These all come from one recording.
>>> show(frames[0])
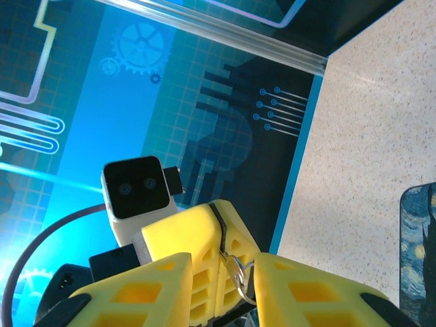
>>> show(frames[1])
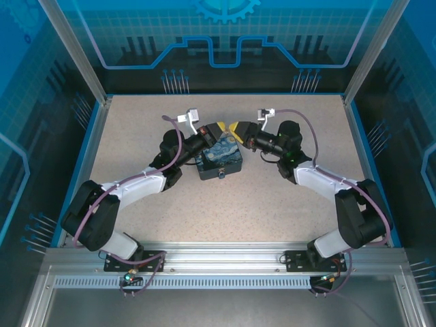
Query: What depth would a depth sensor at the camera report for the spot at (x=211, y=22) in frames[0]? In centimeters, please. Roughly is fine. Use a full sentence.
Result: The distance from the camera to the spot at (x=211, y=22) in frames[0] is 71 centimeters.
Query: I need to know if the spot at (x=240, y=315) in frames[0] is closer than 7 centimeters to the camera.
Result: no
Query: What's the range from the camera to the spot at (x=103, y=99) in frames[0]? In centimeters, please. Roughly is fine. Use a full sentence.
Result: The spot at (x=103, y=99) in frames[0] appears at a camera distance of 70 centimeters.
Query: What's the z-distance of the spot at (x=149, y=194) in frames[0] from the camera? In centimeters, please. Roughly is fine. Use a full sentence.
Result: From the look of it, the spot at (x=149, y=194) in frames[0] is 19 centimeters from the camera.
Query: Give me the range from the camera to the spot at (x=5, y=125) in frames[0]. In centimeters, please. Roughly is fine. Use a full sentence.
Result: Seen from the camera, the spot at (x=5, y=125) in frames[0] lies at a depth of 66 centimeters.
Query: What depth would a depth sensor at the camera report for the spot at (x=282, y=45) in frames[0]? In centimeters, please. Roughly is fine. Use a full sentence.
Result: The camera is separated from the spot at (x=282, y=45) in frames[0] by 73 centimeters.
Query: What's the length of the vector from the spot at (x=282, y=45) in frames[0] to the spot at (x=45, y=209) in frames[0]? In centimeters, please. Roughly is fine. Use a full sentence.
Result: The spot at (x=45, y=209) in frames[0] lies at a distance from the spot at (x=282, y=45) in frames[0] of about 76 centimeters.
